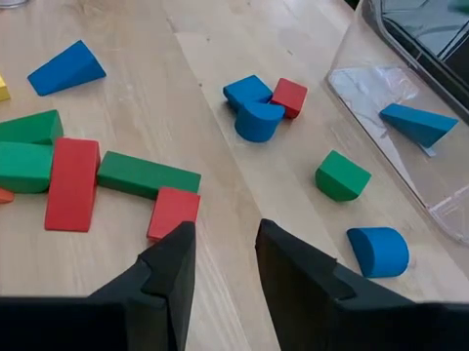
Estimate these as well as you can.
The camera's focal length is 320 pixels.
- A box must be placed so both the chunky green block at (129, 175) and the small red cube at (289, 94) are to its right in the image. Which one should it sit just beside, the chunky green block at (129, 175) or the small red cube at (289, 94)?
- the chunky green block
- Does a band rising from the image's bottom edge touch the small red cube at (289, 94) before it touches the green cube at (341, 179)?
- no
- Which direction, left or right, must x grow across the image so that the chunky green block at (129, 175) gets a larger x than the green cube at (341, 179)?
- left
